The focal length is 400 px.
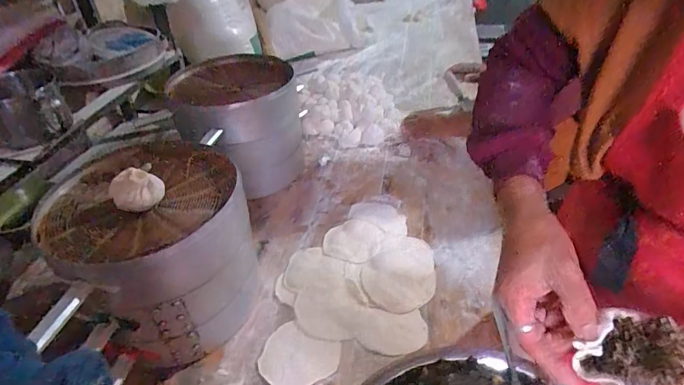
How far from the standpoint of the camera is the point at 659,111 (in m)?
0.359

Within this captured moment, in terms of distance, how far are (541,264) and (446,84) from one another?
116.3cm

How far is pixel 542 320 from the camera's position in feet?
1.179

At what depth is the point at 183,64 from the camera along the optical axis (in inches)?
40.33

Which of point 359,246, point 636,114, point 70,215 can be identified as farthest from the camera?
point 359,246

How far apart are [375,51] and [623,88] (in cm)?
150.0

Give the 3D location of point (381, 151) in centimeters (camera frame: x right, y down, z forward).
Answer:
(10.8, -11.3, 110.4)

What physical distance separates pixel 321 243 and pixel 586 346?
55.6cm

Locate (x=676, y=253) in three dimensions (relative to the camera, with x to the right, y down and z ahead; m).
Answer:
(0.330, 0.060, 0.393)

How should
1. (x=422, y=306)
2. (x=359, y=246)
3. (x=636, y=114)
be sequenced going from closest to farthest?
(x=636, y=114), (x=422, y=306), (x=359, y=246)

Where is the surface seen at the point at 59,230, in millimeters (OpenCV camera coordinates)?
(-387, 52, 547)

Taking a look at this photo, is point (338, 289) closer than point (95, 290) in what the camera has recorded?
No

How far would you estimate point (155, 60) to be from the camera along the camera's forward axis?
1.000m

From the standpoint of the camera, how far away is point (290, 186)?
1021 mm

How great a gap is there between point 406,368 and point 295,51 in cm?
183.0

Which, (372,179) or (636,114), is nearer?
(636,114)

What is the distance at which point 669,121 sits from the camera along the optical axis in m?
0.355

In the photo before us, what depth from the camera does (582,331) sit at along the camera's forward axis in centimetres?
32.3

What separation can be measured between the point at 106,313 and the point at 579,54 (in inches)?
26.05

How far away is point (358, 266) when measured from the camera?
0.752 metres

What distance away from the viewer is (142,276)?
1.657 ft

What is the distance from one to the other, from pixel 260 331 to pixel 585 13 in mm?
633
